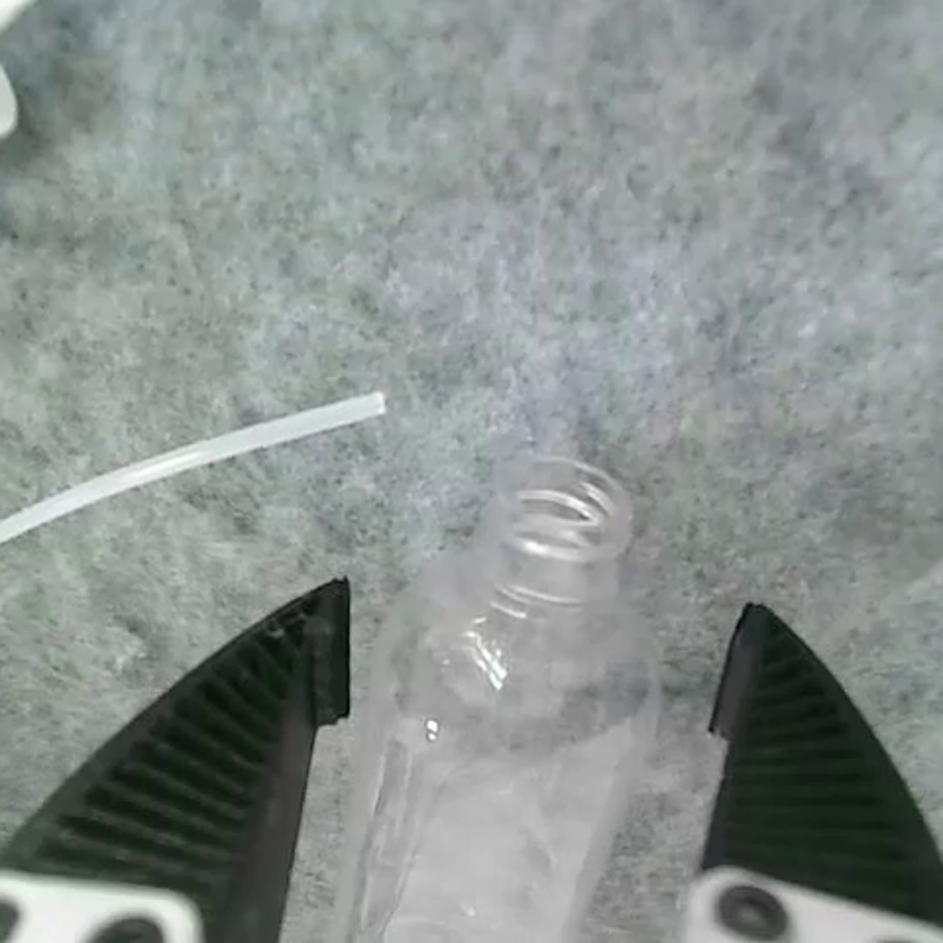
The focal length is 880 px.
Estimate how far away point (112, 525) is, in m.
0.150
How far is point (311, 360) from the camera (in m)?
0.134
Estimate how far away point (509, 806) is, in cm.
16.5
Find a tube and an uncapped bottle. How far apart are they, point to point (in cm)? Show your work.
Tube: at (109, 482), depth ≈ 14.7 cm
Uncapped bottle: at (529, 710), depth ≈ 15.6 cm
Difference across the image ≈ 8.1 cm
Depth difference = 15.6 - 14.7 = 0.9 cm
Distance = √(difference across the image² + depth difference²) = √(8.1² + 0.9²) = 8.1 cm
